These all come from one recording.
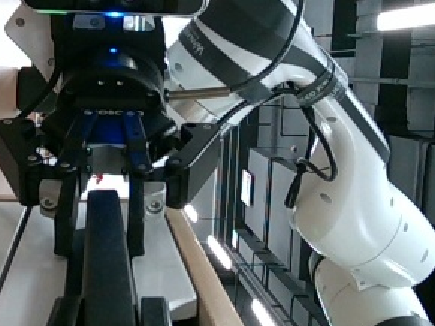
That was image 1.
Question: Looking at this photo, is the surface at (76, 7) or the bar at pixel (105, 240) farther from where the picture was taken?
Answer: the surface at (76, 7)

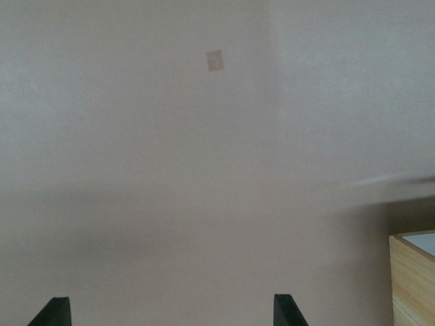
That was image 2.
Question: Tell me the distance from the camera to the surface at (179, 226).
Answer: 570 millimetres

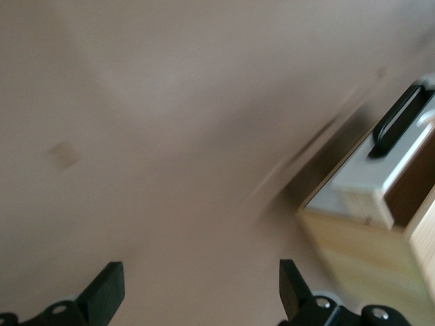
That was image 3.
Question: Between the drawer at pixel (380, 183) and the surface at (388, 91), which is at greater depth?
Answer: the surface at (388, 91)

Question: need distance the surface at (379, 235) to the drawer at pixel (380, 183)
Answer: 90 millimetres

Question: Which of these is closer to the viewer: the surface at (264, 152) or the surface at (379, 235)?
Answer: the surface at (379, 235)

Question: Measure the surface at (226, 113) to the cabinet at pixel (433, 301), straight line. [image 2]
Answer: 392 millimetres

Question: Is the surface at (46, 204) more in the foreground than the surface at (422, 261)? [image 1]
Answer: yes

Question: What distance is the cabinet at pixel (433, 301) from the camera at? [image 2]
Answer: 473 millimetres

